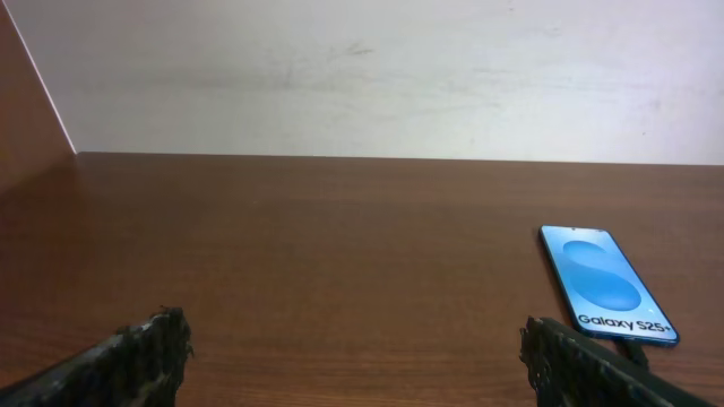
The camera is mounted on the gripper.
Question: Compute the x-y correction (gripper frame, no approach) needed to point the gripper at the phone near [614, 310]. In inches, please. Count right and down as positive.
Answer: +8.7, +5.9

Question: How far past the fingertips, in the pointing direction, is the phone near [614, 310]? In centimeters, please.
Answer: 17.4

